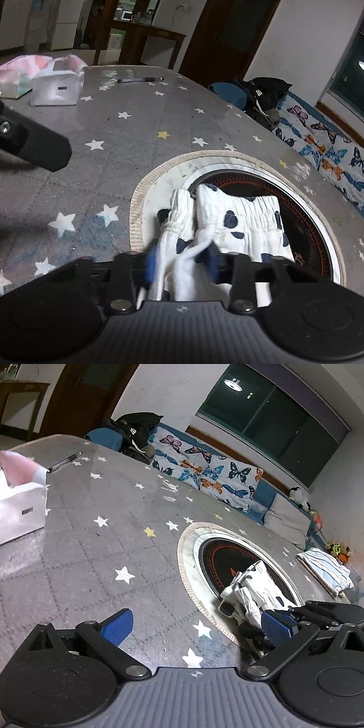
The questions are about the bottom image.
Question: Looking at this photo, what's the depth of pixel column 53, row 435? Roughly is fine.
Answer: 46 cm

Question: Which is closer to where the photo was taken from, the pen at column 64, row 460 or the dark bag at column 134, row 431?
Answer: The pen

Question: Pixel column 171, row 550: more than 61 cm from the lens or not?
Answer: No

